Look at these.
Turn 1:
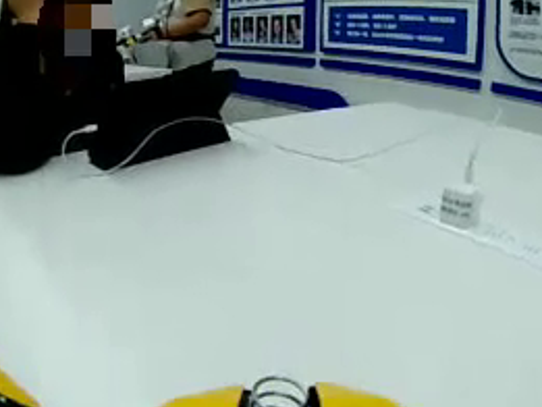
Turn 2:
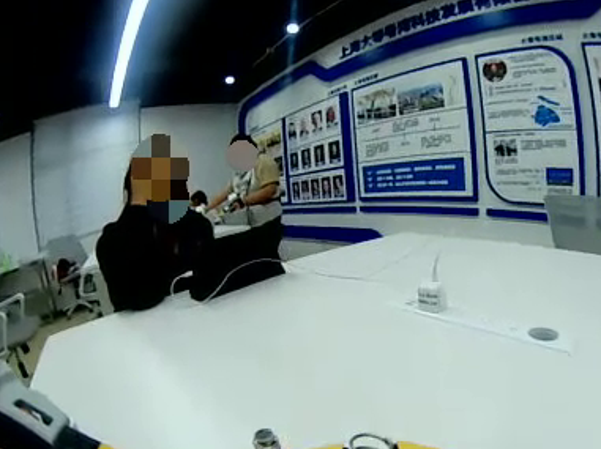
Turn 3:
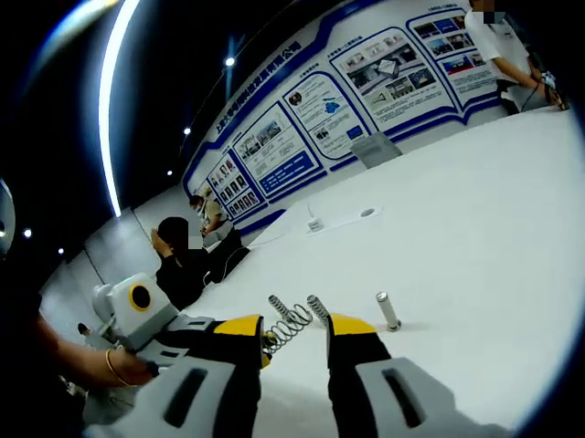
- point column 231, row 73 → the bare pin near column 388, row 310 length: 3.06 m
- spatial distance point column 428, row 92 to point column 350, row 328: 2.22 m
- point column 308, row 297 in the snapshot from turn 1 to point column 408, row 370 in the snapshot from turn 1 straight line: 0.09 m
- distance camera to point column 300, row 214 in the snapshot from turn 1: 0.44 m
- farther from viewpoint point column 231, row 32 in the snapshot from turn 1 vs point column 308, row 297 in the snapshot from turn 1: Point column 231, row 32 in the snapshot from turn 1
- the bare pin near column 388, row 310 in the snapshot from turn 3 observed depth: 0.16 m
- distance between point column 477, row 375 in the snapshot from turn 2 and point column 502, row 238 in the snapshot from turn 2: 2.06 m
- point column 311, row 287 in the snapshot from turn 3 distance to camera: 0.35 m
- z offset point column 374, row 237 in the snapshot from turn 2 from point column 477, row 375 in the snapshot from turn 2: 2.74 m
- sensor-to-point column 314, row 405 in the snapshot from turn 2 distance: 0.27 m
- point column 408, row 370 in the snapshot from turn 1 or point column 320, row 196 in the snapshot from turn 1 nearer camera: Point column 408, row 370 in the snapshot from turn 1
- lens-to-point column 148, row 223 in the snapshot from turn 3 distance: 3.56 m
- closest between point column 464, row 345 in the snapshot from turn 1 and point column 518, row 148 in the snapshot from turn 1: Point column 464, row 345 in the snapshot from turn 1
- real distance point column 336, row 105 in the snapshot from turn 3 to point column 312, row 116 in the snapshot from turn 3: 0.34 m
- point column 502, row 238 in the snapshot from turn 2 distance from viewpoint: 1.95 m
